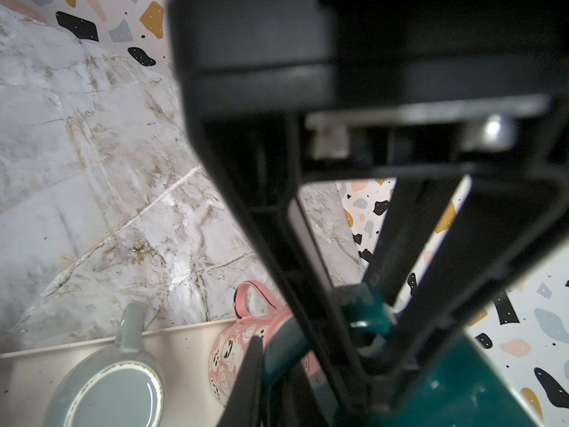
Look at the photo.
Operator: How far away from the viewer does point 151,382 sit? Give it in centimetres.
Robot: About 15.9 centimetres.
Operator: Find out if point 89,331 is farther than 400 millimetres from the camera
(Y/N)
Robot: N
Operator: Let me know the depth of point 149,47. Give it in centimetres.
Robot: Depth: 45.5 centimetres.
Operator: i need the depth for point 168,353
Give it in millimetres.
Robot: Somewhere near 257 millimetres.
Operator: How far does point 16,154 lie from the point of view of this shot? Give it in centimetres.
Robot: I'd say 24.8 centimetres.
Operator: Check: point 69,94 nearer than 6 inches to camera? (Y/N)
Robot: N
